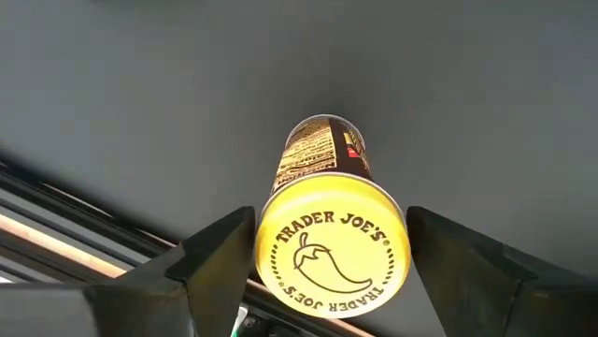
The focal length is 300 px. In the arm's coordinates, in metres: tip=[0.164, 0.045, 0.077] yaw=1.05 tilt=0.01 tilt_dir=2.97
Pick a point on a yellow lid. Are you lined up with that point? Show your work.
Yellow lid: at (333, 252)
Where the gripper would land: (329, 224)
Offset right in the image ≈ -0.001 m
Offset up in the image ≈ 0.003 m
Image right, in the arm's axes = (cos(yaw), sin(yaw)) = (cos(1.05), sin(1.05)) = (0.498, 0.867)
Image up, in the arm's axes = (-sin(yaw), cos(yaw)) = (-0.867, 0.498)
Move = offset right · image right + offset up · image up = -0.001 · (0.498, 0.867) + 0.003 · (-0.867, 0.498) = (-0.003, 0.001) m
Target = tip + move = (0.164, 0.045) + (-0.003, 0.001) = (0.161, 0.046) m
Distance to move = √((-0.003)² + 0.001²) = 0.003 m
Lined up (within 0.02 m)? 0.003 < 0.02, so yes
